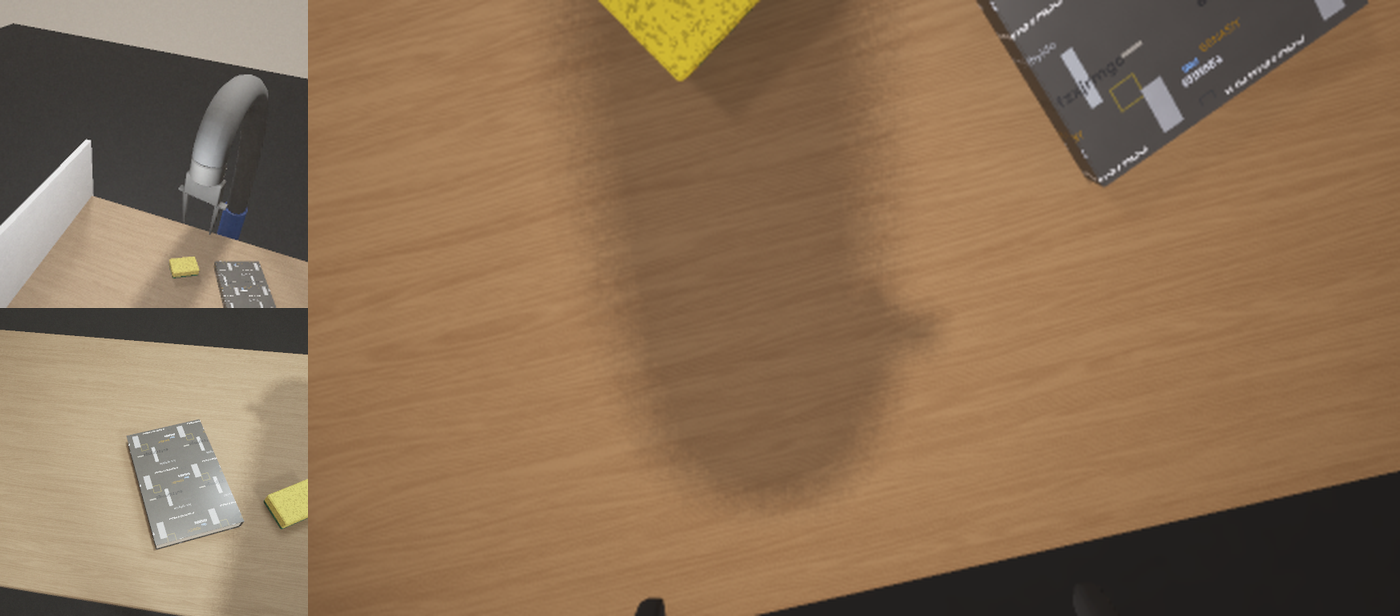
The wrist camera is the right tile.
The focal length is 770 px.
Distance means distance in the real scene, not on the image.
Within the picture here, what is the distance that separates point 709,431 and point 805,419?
0.061 meters

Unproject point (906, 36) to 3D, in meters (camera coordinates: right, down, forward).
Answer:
(0.027, -0.140, 0.405)

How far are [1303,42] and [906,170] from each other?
203 millimetres

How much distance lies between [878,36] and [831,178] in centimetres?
7.7

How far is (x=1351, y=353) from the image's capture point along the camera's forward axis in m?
0.496

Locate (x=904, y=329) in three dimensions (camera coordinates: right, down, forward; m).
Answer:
(0.030, 0.014, 0.464)

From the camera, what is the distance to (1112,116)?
401 millimetres

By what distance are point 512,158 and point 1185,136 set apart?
36.7 cm

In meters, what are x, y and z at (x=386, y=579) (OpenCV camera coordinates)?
(-0.312, 0.180, 0.496)

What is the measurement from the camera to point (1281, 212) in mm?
458

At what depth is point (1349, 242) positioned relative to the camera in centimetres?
46.8

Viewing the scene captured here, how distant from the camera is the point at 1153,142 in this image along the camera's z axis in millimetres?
407

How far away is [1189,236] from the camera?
45.8 cm

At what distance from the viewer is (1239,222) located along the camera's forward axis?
0.458 metres

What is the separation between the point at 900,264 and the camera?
0.449 metres

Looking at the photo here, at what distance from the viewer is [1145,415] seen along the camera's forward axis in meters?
0.500
